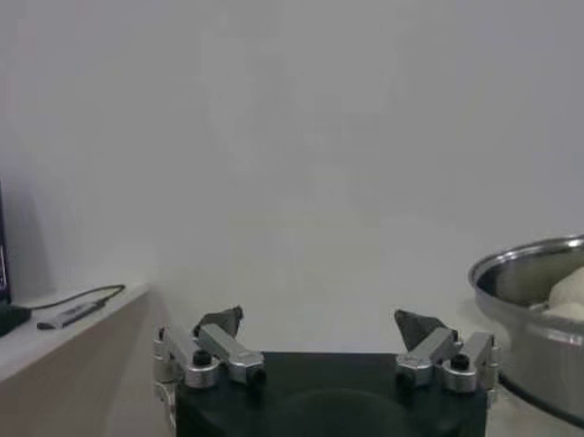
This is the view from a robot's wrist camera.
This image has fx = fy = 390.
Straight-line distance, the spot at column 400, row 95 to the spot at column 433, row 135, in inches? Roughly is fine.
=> 3 in
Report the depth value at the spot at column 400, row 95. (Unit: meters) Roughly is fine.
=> 0.62 m
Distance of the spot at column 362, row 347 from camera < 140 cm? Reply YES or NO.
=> YES
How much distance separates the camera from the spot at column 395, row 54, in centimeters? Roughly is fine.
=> 62 cm
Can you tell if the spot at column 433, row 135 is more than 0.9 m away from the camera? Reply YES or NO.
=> NO
